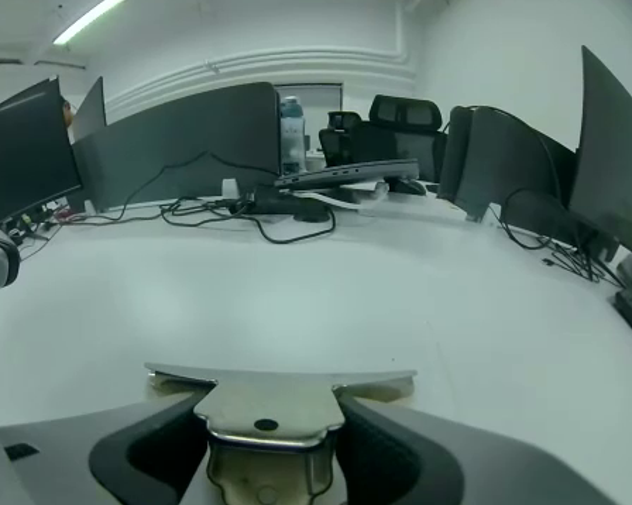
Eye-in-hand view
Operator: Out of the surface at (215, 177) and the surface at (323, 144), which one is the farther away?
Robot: The surface at (323, 144)
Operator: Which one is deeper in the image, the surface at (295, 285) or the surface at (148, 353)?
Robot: The surface at (295, 285)
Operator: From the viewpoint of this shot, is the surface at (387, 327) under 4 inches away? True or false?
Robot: False
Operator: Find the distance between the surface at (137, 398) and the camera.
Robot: 3.6 inches
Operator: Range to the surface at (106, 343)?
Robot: 4.7 inches
